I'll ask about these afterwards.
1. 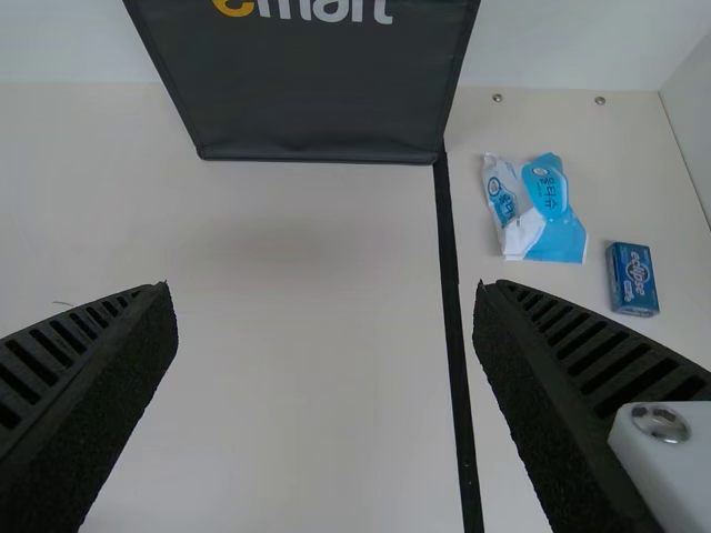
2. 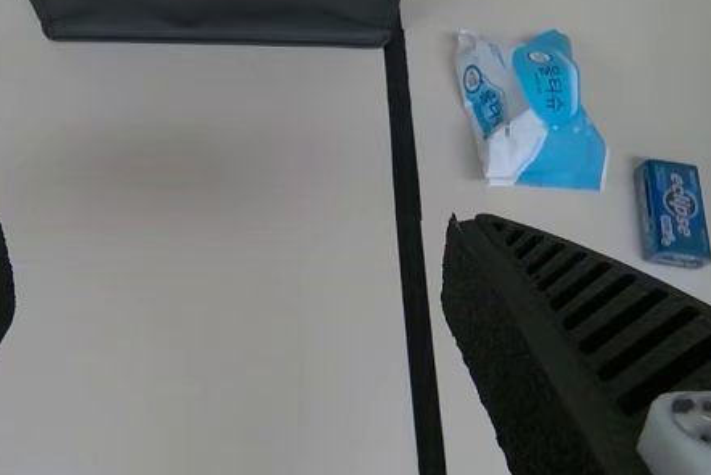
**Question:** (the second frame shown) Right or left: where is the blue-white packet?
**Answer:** Right

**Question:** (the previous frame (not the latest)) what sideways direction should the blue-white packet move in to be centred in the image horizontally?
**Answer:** Left

